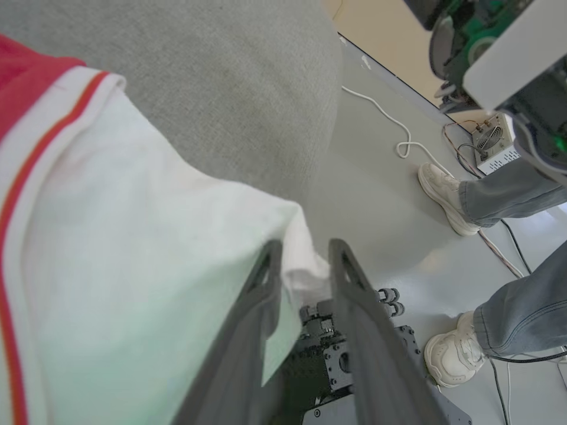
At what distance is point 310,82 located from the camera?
0.276 meters

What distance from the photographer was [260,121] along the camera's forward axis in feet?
0.700

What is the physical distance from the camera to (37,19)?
0.162 metres

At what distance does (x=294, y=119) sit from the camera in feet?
0.781

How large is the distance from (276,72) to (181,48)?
81 millimetres

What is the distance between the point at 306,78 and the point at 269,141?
10.6cm

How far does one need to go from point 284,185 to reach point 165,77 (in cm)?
10.3

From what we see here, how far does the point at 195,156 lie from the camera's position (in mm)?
168

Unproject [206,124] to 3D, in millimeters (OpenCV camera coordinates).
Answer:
(-49, -55, 185)

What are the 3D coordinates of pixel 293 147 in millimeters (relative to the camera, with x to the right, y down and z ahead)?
(8, -50, 225)

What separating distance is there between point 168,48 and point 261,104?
0.074m

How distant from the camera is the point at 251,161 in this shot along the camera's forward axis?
0.631 feet

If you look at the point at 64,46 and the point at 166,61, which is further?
the point at 166,61

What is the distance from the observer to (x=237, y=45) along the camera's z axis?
24.3 cm

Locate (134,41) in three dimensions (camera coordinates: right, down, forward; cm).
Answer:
(-9.7, -11.2, 18.9)

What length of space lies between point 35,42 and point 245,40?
0.504 feet

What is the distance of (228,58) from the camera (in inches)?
8.98

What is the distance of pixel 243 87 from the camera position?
0.722 ft

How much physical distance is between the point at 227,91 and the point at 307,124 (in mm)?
72
